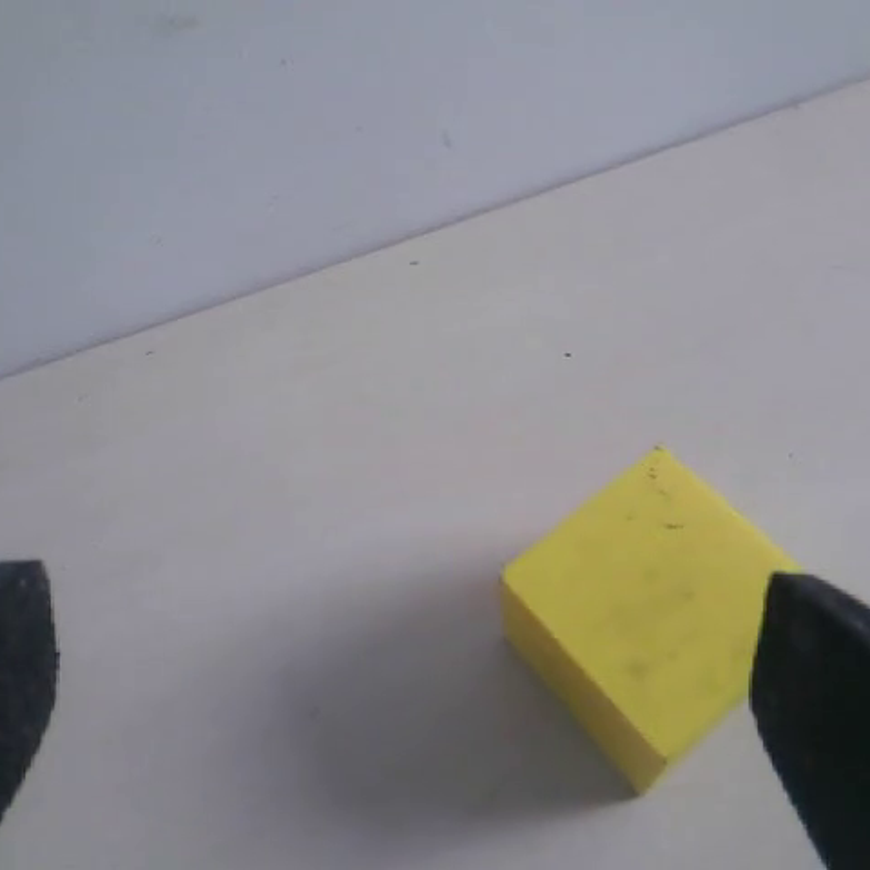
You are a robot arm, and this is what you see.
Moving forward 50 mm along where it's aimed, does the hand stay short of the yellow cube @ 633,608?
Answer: Yep.
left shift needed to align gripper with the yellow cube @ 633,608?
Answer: Nope.
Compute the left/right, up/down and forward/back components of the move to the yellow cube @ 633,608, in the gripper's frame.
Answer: Right: 54 mm; down: 55 mm; forward: 87 mm.
